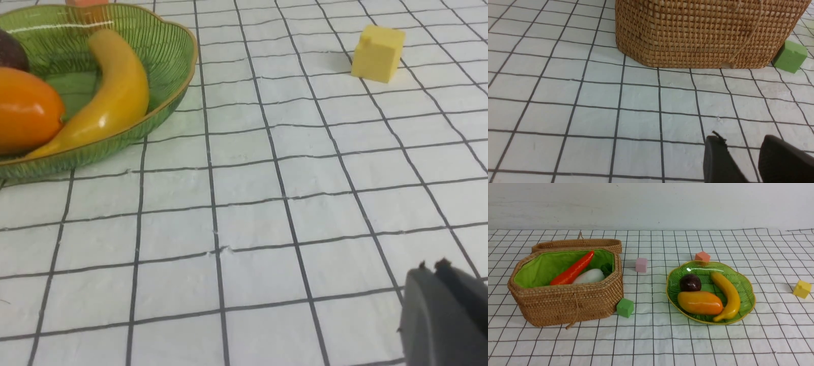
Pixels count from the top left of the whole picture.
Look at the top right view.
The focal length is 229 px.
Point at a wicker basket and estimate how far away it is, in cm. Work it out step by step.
Pixel: (701, 32)
Endpoints: (615, 34), (789, 34)
Apparent span = 789 - 615 = 174 px
Actual span ≈ 25.4 cm
Distance from the camera = focal length · actual span / apparent span = 229 · 25.4 / 174 = 33.4 cm
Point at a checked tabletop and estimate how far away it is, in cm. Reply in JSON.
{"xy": [595, 119], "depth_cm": 25.3}
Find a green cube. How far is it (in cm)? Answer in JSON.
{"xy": [790, 55], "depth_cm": 36.3}
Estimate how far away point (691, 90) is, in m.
0.314
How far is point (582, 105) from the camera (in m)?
0.265
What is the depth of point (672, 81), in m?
0.321
